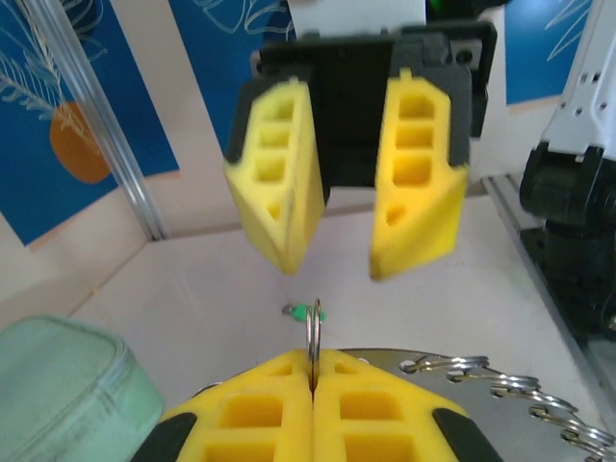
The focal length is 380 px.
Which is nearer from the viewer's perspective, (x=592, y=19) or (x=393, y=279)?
(x=592, y=19)

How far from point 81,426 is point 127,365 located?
60 mm

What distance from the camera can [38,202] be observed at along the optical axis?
2.143ft

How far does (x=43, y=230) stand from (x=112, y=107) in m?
0.294

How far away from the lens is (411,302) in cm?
45.4

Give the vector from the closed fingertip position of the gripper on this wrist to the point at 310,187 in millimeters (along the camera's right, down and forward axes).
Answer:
(-1, -50, 42)

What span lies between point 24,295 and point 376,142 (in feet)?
2.225

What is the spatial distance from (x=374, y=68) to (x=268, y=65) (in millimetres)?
41

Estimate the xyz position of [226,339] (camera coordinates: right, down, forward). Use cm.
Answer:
(-10.5, 13.9, 48.2)

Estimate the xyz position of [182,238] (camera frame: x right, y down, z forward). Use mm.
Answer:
(-293, 18, 879)

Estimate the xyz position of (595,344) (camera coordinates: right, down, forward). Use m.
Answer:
(0.261, 0.104, 0.342)

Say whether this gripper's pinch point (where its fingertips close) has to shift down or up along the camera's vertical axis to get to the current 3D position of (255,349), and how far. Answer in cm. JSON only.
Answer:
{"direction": "down", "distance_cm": 10.7}

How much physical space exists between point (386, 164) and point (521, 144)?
2.182ft

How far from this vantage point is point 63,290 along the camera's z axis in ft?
2.212

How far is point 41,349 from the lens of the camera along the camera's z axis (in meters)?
0.400

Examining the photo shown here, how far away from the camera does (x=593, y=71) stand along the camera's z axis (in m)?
0.327

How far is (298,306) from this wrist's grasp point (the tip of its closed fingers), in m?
0.406

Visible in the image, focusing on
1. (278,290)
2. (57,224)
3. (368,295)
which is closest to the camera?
(368,295)

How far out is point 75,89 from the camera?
0.749 metres

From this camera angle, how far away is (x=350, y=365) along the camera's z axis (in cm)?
8.2

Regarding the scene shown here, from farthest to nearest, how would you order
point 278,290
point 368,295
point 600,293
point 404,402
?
point 278,290, point 368,295, point 600,293, point 404,402

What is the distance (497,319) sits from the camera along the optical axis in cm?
39.6

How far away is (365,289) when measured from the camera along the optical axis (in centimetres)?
49.9

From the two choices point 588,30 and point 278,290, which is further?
point 278,290

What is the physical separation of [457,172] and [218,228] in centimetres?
81.5

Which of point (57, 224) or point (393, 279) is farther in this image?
point (57, 224)

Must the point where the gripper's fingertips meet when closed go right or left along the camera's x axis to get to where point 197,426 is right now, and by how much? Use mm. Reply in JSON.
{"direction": "left", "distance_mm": 20}
